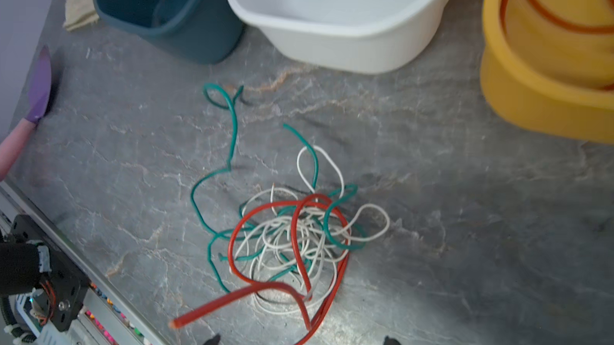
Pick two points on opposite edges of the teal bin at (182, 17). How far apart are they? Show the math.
Actual size ≈ 12.7 cm
Edges: (108, 24), (242, 24)
Size in the image = 242 − 108 = 134 px
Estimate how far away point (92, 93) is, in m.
0.364
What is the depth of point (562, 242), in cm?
15.3
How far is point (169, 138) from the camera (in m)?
0.292
